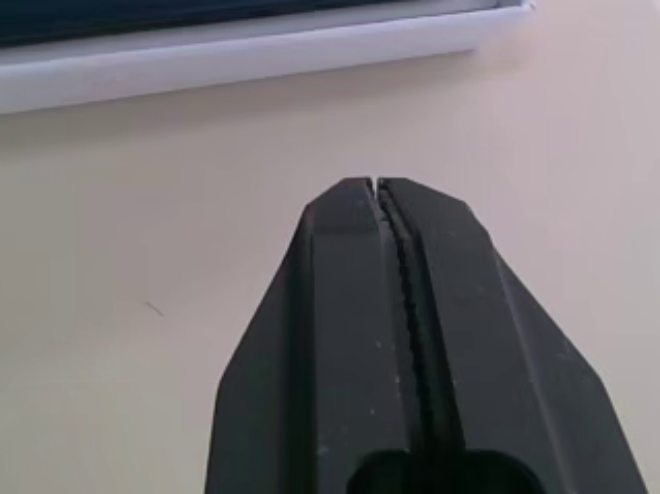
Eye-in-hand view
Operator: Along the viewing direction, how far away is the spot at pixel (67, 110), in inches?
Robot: around 5.8 inches
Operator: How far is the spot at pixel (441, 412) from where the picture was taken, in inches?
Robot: around 2.5 inches
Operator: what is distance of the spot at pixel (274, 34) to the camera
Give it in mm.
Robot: around 150 millimeters
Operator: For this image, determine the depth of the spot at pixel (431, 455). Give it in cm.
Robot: around 6.3 centimeters
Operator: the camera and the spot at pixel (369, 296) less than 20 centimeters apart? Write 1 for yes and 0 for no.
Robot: 1
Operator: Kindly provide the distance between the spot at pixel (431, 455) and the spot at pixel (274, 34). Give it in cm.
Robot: around 10.5 centimeters
